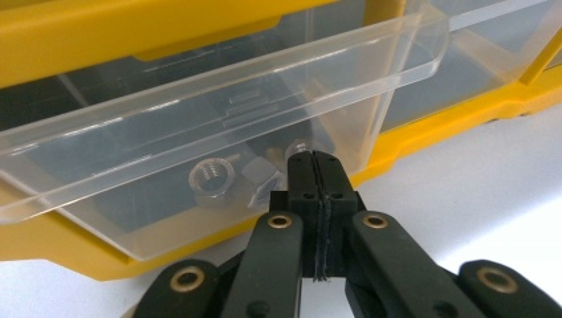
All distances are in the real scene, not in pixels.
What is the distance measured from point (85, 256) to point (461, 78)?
0.618 ft

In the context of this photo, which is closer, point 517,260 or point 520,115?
point 517,260

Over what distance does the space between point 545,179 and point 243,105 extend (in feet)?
0.622

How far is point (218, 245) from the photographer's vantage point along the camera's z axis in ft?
0.457

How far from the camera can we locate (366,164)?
0.472 ft

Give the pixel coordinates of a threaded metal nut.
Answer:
(212, 179)

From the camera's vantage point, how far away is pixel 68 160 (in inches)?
2.21

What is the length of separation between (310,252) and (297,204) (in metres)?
0.015

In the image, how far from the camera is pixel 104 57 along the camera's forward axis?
6.3 centimetres

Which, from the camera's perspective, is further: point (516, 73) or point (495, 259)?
point (516, 73)

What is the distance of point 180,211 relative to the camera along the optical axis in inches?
3.69

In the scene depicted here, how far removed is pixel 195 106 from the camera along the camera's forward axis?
61 millimetres

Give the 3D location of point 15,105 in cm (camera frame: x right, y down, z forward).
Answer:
(-6.0, -1.2, 6.5)

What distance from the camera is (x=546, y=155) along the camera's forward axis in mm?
173

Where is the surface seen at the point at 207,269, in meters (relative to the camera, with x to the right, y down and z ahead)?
(-0.015, 0.023, 0.060)

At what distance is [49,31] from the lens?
0.055m

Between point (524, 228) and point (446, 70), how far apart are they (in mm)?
92

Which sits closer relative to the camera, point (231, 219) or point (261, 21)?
point (261, 21)
